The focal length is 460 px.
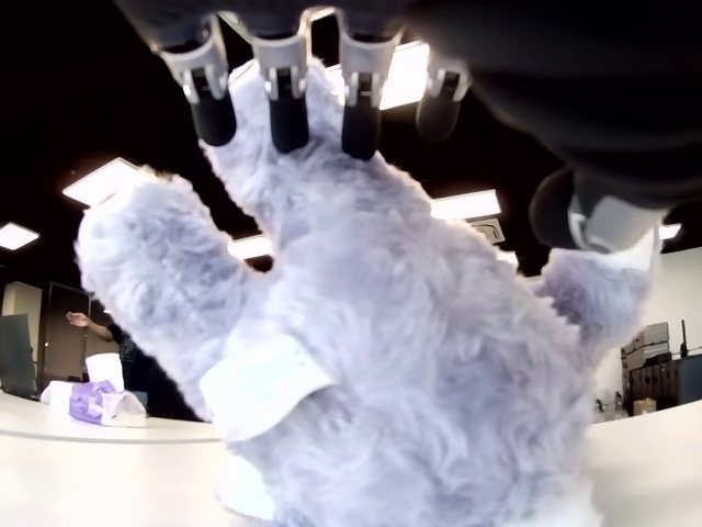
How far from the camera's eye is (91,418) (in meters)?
0.528

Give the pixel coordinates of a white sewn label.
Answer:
(270, 384)

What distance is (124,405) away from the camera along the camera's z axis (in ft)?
1.877

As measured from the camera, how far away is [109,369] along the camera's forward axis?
60.8 cm

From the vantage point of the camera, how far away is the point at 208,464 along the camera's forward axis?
0.987ft

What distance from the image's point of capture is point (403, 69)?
247.5 cm

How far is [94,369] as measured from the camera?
2.000 feet
